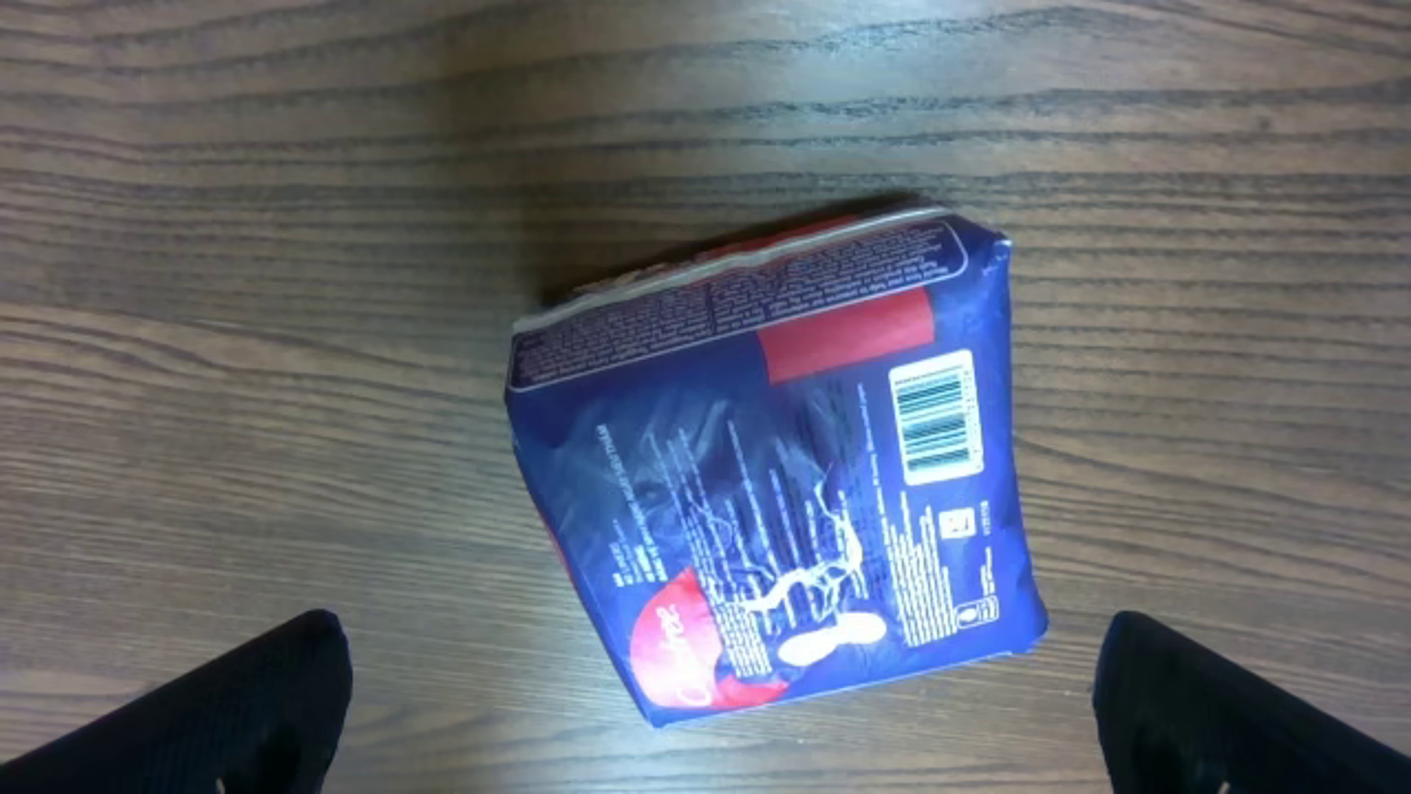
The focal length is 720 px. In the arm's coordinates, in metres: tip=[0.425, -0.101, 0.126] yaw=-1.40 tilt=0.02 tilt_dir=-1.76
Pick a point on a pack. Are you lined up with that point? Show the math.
Pack: pixel (757, 395)
Where the gripper would land: (697, 402)
Gap right in the image ≈ 0.013 m
Gap up in the image ≈ 0.002 m
Image right, in the arm's axes = (cos(yaw), sin(yaw)) = (cos(-1.40), sin(-1.40)) = (0.170, -0.985)
Image up, in the arm's axes = (-sin(yaw), cos(yaw)) = (0.985, 0.170)
Move = gap right × image right + gap up × image up = 0.013 × (0.170, -0.985) + 0.002 × (0.985, 0.170) = (0.004, -0.012) m
New position = tip + move = (0.425, -0.101) + (0.004, -0.012) = (0.429, -0.113) m
Distance to move = √(0.004² + (-0.012)²) = 0.013 m
Lined up (within 0.02 m)? 0.013 < 0.02, so yes
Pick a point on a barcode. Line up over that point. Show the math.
Barcode: pixel (933, 384)
Where the gripper would land: (697, 402)
Gap right in the image ≈ 0.053 m
Gap up in the image ≈ 0.005 m
Image right, in the arm's axes = (cos(yaw), sin(yaw)) = (cos(-1.40), sin(-1.40)) = (0.170, -0.985)
Image up, in the arm's axes = (-sin(yaw), cos(yaw)) = (0.985, 0.170)
Move = gap right × image right + gap up × image up = 0.053 × (0.170, -0.985) + 0.005 × (0.985, 0.170) = (0.014, -0.051) m
New position = tip + move = (0.425, -0.101) + (0.014, -0.051) = (0.439, -0.152) m
Distance to move = √(0.014² + (-0.051)²) = 0.053 m
Lined up to begin with (within 0.02 m)? 0.053 ≥ 0.02, so no
